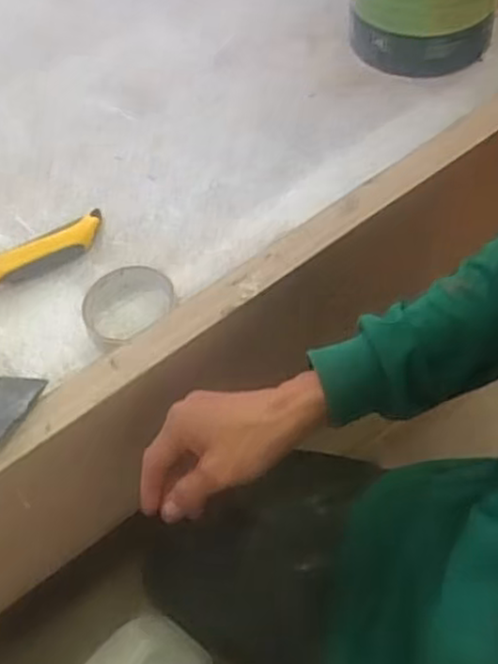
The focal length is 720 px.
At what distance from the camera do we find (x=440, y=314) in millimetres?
494

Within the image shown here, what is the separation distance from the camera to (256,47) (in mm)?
896

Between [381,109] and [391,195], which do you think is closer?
[391,195]

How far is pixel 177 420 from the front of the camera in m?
0.53

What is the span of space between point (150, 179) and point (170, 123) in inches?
3.42

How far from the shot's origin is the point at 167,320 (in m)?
0.61

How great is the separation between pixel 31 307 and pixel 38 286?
2.2cm

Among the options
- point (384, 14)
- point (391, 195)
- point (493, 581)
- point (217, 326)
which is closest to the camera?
point (493, 581)

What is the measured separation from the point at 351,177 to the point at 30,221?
13.32 inches

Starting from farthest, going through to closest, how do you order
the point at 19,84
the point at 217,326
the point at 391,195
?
1. the point at 19,84
2. the point at 391,195
3. the point at 217,326

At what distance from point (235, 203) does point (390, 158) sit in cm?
17.5

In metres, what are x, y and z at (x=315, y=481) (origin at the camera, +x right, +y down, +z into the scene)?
(0.065, 0.145, 0.717)

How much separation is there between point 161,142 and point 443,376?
43.5 centimetres

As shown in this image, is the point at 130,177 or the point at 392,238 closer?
the point at 392,238

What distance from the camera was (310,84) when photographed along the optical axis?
32.66 inches

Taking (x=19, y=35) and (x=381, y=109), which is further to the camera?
(x=19, y=35)

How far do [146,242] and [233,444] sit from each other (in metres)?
0.28

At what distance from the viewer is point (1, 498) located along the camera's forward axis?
56.9 cm

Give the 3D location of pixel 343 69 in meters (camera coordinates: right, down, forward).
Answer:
(0.111, -0.310, 0.836)

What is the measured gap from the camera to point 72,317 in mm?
668

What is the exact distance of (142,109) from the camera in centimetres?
82.3

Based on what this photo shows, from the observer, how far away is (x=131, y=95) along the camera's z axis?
83.6cm

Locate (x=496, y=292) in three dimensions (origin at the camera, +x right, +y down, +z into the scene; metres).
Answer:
(0.165, -0.026, 0.479)
